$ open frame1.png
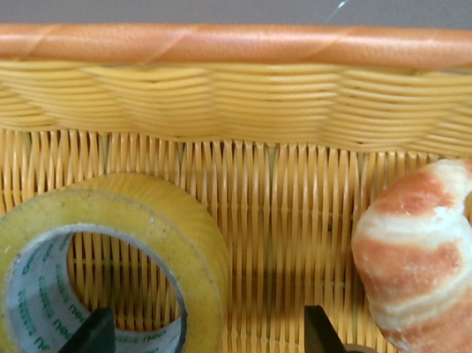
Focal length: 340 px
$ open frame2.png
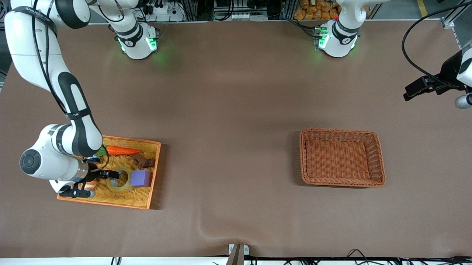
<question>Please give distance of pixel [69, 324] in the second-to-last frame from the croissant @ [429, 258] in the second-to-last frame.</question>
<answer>around 7.0 inches</answer>
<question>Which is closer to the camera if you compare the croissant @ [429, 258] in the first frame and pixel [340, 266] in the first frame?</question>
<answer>the croissant @ [429, 258] in the first frame</answer>
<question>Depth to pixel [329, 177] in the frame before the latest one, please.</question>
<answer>around 6.8 inches</answer>
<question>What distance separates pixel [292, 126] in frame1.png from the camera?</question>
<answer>around 5.9 inches</answer>
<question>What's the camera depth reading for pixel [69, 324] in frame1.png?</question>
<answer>around 7.0 inches</answer>
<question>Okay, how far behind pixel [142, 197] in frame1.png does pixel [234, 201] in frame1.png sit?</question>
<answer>around 1.5 inches</answer>
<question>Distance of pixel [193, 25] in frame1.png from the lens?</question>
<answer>around 4.1 inches</answer>
